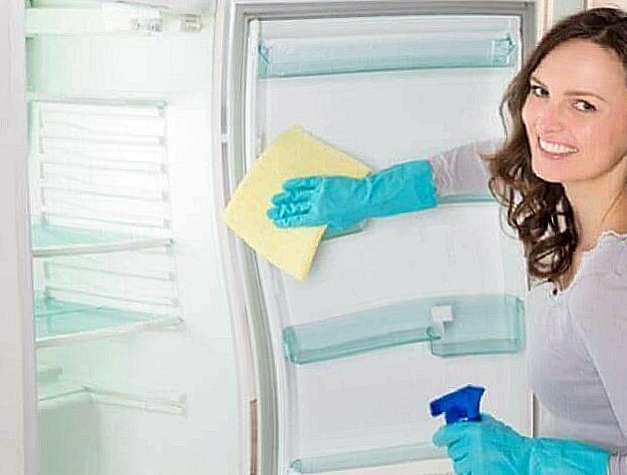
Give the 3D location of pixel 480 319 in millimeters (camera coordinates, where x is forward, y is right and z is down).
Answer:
(1868, 256, 125)

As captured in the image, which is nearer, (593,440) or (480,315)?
(593,440)

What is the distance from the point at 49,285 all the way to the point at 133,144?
0.27 m

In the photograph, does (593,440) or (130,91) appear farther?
(130,91)

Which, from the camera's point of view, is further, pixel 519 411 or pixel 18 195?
pixel 519 411

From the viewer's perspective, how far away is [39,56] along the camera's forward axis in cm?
196

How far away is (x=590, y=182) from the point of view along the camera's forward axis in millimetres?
1641

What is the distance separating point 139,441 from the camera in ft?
6.75

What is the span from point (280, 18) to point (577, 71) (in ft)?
1.43

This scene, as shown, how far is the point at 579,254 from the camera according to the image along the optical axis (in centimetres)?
168

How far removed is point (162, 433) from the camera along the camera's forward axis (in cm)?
205

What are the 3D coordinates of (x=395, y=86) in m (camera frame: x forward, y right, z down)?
(1.81, 0.12, -0.22)

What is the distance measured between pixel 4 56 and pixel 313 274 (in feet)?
1.81

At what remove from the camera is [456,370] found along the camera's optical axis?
6.13 ft

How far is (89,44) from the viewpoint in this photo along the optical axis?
1944mm

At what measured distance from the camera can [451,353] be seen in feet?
6.13

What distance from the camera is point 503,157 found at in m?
1.78

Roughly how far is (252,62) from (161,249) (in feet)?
1.35

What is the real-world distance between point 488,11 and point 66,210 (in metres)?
0.72

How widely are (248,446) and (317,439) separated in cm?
18

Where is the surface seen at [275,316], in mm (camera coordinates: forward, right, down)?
(1849, -57, 119)
